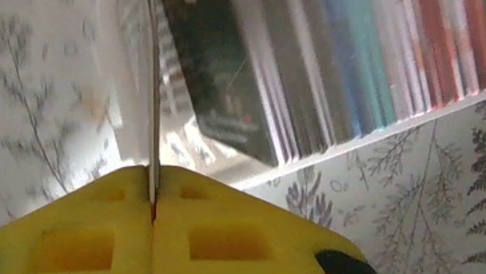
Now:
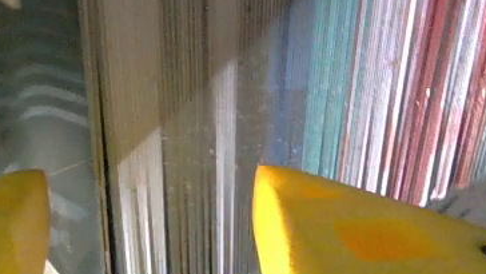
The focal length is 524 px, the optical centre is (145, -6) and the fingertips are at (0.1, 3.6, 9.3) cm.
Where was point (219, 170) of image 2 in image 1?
[308, 68]
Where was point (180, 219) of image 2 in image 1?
[294, 99]
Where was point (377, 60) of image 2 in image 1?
[388, 0]
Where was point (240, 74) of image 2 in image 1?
[306, 13]
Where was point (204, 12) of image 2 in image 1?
out of view
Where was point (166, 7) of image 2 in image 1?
out of view
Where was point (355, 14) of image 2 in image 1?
out of view
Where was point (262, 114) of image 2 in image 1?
[325, 35]
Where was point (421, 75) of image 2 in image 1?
[423, 7]
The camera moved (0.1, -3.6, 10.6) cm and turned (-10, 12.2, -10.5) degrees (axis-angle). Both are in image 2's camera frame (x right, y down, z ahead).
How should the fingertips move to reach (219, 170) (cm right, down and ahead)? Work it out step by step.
Same point in image 1: (308, 68)
Lens distortion: small
With the camera's turn undone = (308, 68) rotated by (10, -12.2, 10.5) degrees = (184, -8)
Shift in y = -8 - 170 = -178 px
Pixels from centre = -8 - (-6) = -2 px
Depth = (focal length * move down - pixels from centre * move ahead) / shift = (524 * (-3.6) - (-2) * 10.6) / (-178) = (-1886.4 - (-21.2)) / (-178) = -1865.2 / (-178) = 10.5 cm
Right of the camera = (x - centre x) * depth / focal length = (219 - 145) * 10.5 / 524 = 1.5 cm
Down from the camera = (y - centre y) * depth / focal length = (170 - (-6)) * 10.5 / 524 = 3.5 cm
From the fingertips = (right, down, depth) - fingertips = (1.5, 3.5, 10.5) - (0.1, 3.6, 9.3) = (1.4, -0.1, 1.2) cm
If I closed now, would that point be between the fingertips? maybe
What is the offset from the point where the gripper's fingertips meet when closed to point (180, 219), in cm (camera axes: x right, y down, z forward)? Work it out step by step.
Same point in image 1: (294, 99)
Lens distortion: small
With the camera's turn undone = (294, 99) rotated by (10, -12.2, 10.5) degrees = (165, 18)
Shift in y = 18 - 219 = -201 px
Pixels from centre = 18 - (-6) = 24 px
Depth = (focal length * move down - pixels from centre * move ahead) / shift = (524 * (-3.6) - 24 * 10.6) / (-201) = (-1886.4 - 254.4) / (-201) = -2140.8 / (-201) = 10.7 cm
Right of the camera = (x - centre x) * depth / focal length = (180 - 145) * 10.7 / 524 = 0.7 cm
Down from the camera = (y - centre y) * depth / focal length = (219 - (-6)) * 10.7 / 524 = 4.6 cm
From the fingertips = (right, down, depth) - fingertips = (0.7, 4.6, 10.7) - (0.1, 3.6, 9.3) = (0.6, 1.0, 1.4) cm
If I closed now, would that point be between the fingertips? maybe
